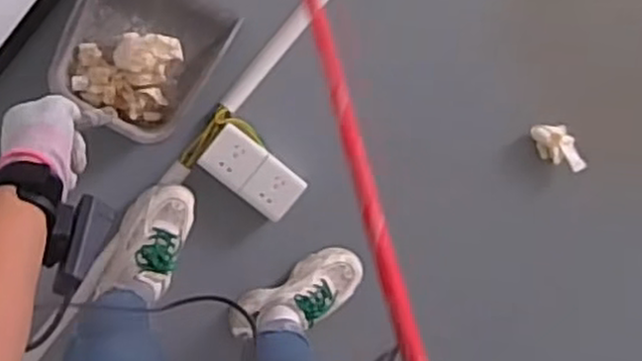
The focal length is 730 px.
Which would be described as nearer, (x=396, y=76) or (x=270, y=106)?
(x=270, y=106)

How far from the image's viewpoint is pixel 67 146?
1.797ft

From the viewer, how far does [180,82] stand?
48.81 inches

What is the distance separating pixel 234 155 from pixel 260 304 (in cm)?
27.0

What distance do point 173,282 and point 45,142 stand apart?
76.6cm

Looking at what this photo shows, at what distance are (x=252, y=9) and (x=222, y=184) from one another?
30.2 centimetres

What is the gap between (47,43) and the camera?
1.198 m

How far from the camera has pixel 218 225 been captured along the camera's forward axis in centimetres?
127.4

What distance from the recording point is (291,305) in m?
1.231

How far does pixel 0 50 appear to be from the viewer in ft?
3.693

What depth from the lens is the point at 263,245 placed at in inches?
51.51

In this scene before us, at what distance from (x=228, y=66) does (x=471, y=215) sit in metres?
0.622

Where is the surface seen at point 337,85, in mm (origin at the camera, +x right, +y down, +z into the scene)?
(18, -111, 857)

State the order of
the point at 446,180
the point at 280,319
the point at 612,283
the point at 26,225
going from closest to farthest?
1. the point at 26,225
2. the point at 280,319
3. the point at 446,180
4. the point at 612,283

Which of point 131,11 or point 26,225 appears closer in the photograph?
point 26,225

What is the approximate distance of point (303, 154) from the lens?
1.309 m

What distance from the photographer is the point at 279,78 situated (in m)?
1.276

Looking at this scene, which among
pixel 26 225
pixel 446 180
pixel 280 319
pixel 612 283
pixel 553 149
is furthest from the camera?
pixel 612 283

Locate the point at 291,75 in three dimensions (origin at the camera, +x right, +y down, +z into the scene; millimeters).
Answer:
(-53, -183, 1277)

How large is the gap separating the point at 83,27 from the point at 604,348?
1497mm

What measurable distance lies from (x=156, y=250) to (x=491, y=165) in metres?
0.694

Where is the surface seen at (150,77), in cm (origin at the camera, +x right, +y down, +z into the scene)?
(-28.5, -17.2, 119.9)

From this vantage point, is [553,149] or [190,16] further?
[553,149]
